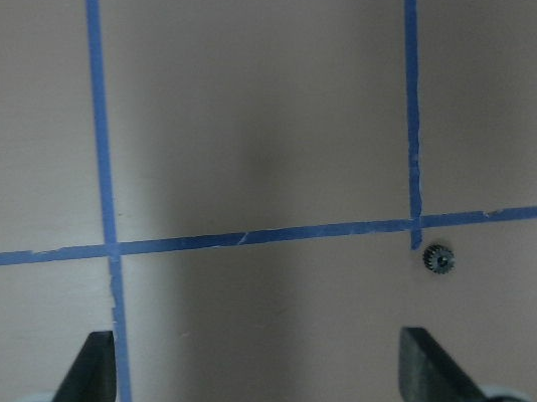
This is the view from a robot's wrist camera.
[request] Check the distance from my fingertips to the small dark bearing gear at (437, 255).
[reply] 27 centimeters.
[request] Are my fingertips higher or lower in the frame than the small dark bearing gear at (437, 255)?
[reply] Lower.
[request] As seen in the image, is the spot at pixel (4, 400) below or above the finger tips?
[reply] Below.
